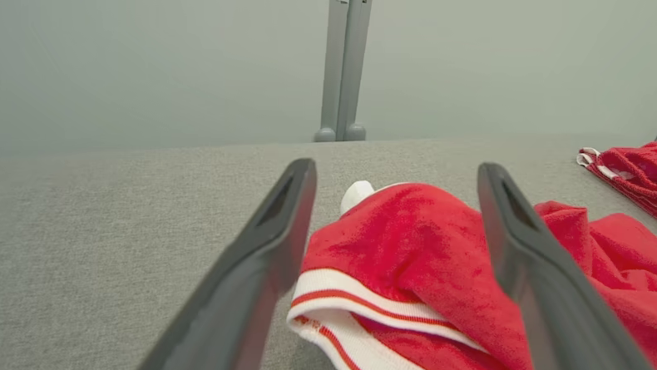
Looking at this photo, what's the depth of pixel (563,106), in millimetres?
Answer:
754 mm
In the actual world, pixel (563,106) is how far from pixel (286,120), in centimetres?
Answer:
54.9 cm
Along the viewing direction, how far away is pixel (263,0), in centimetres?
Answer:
51.1 cm
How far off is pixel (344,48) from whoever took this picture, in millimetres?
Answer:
585 mm
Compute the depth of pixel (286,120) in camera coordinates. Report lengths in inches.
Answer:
24.5 in
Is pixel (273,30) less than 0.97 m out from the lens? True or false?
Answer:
True
